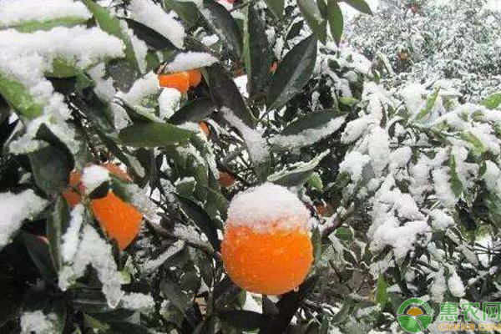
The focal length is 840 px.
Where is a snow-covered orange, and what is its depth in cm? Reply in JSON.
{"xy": [267, 240], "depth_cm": 66.4}
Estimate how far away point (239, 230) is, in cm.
67.9
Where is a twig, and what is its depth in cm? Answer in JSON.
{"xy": [184, 239], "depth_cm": 81.0}
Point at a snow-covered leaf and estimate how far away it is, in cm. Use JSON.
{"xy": [292, 73], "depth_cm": 70.8}
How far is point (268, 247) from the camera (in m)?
0.66
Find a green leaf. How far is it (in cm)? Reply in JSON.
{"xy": [256, 53], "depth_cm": 68.6}
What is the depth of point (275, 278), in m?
0.67
